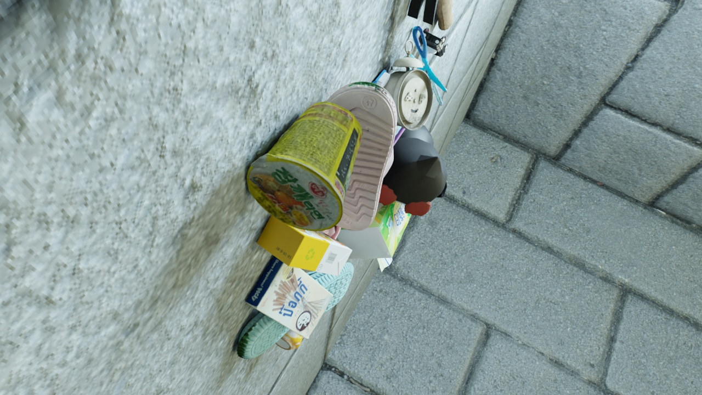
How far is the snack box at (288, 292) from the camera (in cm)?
75.2
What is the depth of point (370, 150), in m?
0.61
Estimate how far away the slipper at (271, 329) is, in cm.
85.2
